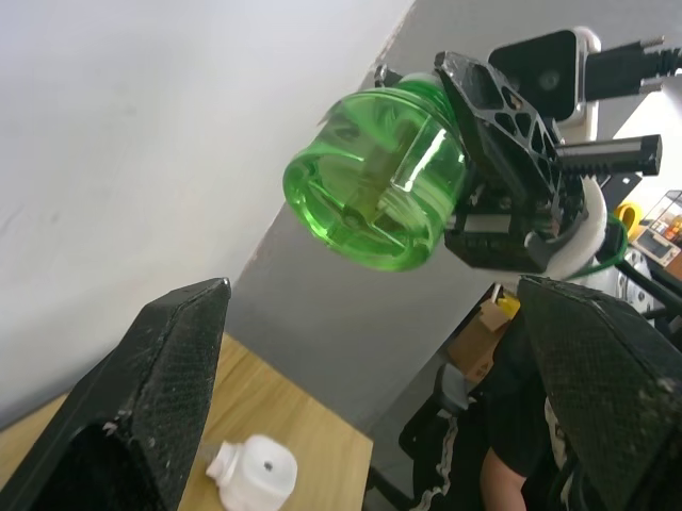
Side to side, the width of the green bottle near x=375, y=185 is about 4.6 centimetres.
